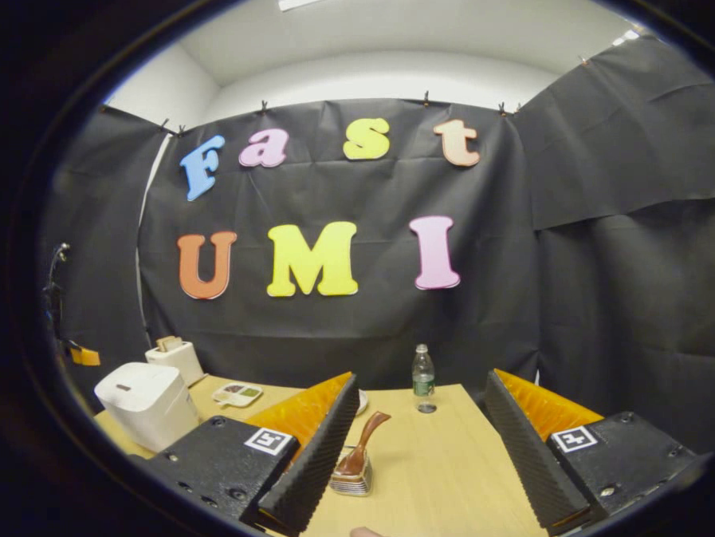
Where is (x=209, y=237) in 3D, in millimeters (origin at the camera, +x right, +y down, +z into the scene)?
(-646, -149, 956)

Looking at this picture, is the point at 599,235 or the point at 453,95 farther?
the point at 453,95

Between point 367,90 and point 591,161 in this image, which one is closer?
point 591,161

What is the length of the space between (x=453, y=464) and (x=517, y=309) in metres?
0.724

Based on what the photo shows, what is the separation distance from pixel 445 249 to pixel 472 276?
0.159m

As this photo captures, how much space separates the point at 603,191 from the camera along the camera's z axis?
47.0 cm

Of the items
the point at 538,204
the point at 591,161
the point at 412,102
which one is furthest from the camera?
the point at 412,102

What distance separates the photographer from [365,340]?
2.997 ft

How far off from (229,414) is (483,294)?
3.323ft

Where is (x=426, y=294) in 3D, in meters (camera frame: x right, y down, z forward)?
(0.247, 0.109, 0.898)

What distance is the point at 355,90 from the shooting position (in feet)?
3.442

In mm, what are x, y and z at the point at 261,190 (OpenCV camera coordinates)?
(-433, -374, 1008)

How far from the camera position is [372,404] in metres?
0.677

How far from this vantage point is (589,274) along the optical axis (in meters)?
0.553

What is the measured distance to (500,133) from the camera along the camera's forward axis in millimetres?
902

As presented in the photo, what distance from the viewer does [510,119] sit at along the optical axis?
0.923 metres

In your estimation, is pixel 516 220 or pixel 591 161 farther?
pixel 516 220

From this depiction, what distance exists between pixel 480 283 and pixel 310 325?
2.204ft

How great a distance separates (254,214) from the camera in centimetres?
99.6

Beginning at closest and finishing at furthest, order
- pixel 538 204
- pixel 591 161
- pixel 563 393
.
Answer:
1. pixel 591 161
2. pixel 563 393
3. pixel 538 204

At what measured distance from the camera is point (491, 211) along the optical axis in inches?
35.04

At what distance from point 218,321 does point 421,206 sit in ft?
3.197

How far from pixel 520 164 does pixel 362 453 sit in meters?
1.264
